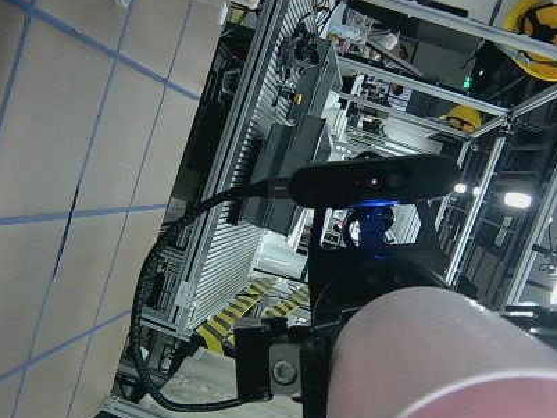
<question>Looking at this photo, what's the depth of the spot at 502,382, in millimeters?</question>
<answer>168</answer>
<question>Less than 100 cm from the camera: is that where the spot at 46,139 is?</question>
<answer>Yep</answer>
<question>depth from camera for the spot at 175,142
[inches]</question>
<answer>52.2</answer>
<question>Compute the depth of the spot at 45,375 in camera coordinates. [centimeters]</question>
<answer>106.0</answer>
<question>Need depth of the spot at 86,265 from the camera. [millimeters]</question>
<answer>1080</answer>
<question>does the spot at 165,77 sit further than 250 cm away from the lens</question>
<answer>Nope</answer>
